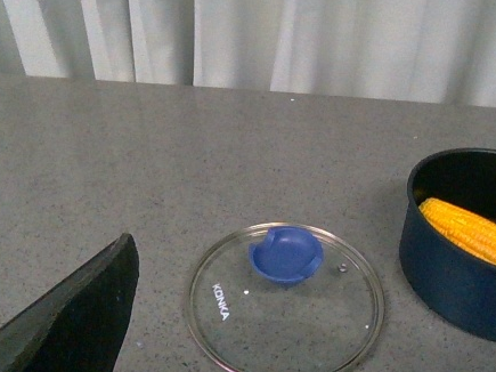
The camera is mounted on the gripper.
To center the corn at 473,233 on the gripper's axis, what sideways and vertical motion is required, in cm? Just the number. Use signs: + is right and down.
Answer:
15.6, 17.1
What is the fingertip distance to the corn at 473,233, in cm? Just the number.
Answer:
31.6
